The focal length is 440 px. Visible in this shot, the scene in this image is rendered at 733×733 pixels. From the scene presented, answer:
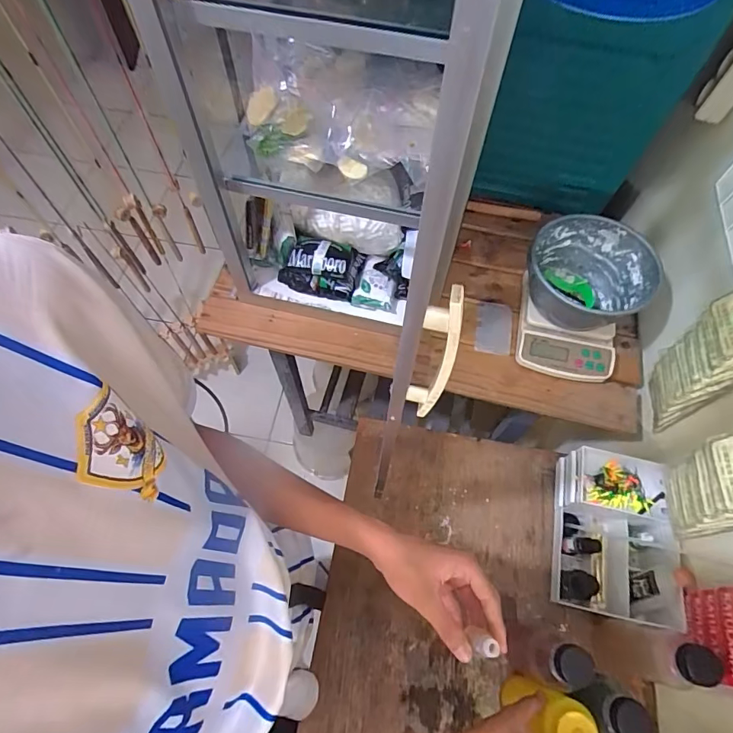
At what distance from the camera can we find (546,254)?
76.7 cm

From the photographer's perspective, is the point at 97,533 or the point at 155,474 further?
the point at 155,474

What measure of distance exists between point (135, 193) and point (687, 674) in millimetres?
1354

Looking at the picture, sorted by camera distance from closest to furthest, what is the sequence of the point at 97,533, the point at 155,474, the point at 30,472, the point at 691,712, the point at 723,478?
the point at 30,472, the point at 97,533, the point at 155,474, the point at 723,478, the point at 691,712

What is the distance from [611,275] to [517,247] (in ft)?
0.649

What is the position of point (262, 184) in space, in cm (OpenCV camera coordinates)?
(-14.2, -25.0, 60.5)

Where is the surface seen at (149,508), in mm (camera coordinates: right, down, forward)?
(-139, 91, 284)

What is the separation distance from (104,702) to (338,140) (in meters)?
0.615

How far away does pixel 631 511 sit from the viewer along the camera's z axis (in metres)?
0.655

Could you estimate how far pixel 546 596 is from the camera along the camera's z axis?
2.238 feet

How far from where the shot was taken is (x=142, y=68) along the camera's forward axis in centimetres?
52.8

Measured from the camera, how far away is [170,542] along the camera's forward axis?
1.005 ft

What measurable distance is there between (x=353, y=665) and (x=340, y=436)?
2.306ft

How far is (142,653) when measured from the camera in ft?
0.927

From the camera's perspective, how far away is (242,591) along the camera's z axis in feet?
1.265

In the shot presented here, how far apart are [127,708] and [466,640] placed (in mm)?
291

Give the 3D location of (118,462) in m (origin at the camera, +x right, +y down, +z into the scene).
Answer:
(-0.147, 0.057, 0.262)

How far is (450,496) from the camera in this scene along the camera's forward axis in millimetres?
755

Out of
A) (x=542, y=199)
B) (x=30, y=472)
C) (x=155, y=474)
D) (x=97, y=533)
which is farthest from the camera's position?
(x=542, y=199)

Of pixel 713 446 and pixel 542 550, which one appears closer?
pixel 713 446

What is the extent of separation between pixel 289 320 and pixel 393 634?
0.537 m

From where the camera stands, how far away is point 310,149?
1.971 feet
